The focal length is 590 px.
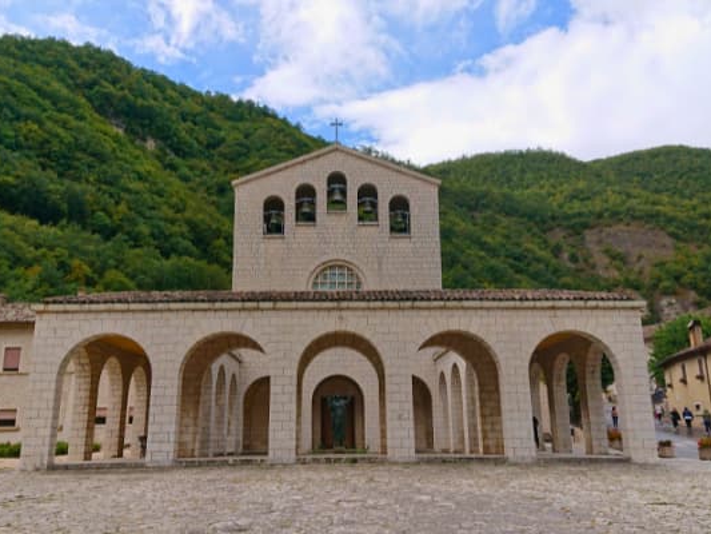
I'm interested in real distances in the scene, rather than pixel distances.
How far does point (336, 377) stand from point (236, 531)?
1777 centimetres

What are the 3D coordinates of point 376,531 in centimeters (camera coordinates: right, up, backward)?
(23, -283, -636)

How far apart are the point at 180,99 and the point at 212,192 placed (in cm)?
2089

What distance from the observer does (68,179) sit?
180 feet

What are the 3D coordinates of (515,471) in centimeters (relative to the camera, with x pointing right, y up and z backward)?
(339, -434, -1272)

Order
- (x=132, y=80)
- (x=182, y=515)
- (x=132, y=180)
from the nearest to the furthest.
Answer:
(x=182, y=515) → (x=132, y=180) → (x=132, y=80)

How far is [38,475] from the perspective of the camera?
1274 cm

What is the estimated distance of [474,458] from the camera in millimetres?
15028

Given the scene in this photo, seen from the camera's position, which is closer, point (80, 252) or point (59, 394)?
point (59, 394)

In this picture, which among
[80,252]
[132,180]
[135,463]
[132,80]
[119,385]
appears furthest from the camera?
[132,80]

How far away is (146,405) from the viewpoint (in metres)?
20.2

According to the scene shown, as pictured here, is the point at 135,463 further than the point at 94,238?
No

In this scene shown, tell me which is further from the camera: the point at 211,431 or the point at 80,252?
the point at 80,252

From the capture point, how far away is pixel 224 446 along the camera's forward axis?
20.8 metres

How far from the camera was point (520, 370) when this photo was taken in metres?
15.1

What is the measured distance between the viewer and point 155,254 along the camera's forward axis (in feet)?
163

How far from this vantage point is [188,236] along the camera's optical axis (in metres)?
53.7

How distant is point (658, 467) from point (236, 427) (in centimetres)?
1471

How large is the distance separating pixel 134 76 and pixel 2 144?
85.2 ft

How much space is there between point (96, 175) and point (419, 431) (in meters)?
45.1

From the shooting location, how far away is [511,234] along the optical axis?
69.2 metres

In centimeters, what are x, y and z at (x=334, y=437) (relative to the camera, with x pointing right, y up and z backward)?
(-88, -699, -2437)

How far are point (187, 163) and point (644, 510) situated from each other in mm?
64075
